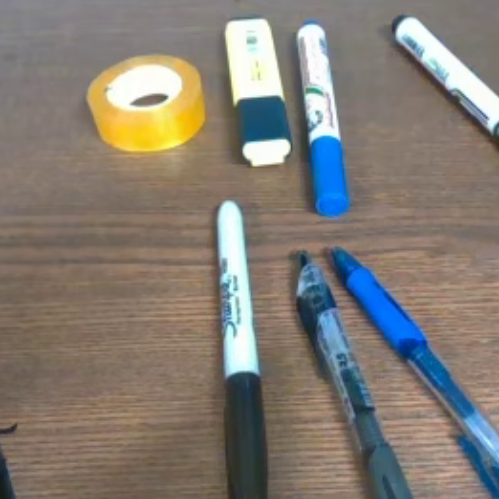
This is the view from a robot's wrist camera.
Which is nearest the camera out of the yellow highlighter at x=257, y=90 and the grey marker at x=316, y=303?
the grey marker
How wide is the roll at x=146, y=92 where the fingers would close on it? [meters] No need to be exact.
0.05 m
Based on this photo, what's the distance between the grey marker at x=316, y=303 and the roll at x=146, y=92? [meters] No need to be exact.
0.15 m
